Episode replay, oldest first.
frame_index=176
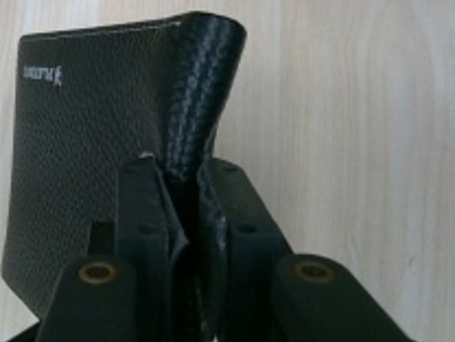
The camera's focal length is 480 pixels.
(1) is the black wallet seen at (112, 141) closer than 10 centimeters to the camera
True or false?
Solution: False.
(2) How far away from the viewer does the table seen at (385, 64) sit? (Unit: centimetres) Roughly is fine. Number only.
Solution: 21
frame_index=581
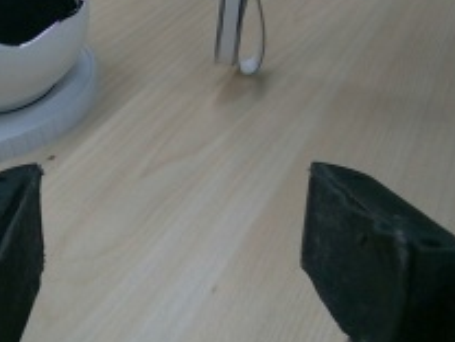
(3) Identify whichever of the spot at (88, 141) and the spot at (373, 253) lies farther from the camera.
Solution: spot at (88, 141)
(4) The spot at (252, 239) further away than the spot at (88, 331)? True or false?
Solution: True.
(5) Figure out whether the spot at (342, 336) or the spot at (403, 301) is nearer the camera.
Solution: spot at (403, 301)
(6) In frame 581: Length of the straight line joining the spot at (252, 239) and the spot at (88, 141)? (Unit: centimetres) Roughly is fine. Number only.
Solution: 12
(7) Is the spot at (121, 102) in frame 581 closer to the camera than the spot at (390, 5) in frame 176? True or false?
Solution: False.
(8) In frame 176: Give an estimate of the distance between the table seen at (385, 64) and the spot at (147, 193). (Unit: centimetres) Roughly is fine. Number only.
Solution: 15
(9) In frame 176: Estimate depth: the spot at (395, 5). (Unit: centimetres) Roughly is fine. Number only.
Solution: 21
